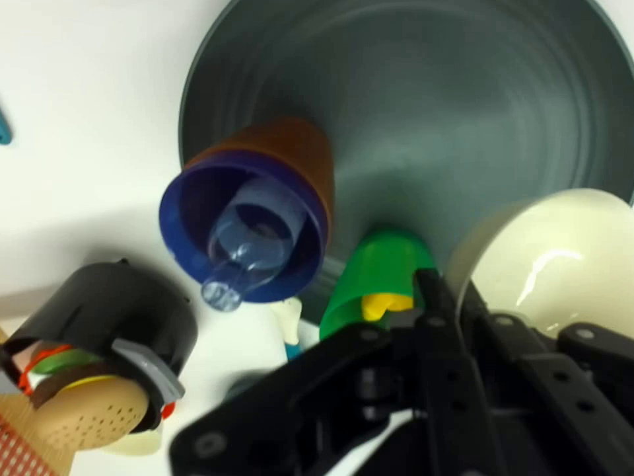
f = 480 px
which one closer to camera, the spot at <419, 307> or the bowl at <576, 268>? The closer one is the spot at <419, 307>.
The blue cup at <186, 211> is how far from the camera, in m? Estimated at 0.223 m.
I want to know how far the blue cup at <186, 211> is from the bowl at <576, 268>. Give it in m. That's roughly 0.162 m.
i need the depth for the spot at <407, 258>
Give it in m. About 0.277 m.
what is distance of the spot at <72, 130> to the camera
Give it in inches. Roughly 12.8 in.
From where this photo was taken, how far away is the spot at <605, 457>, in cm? The spot at <605, 457> sits about 7.1 cm away.
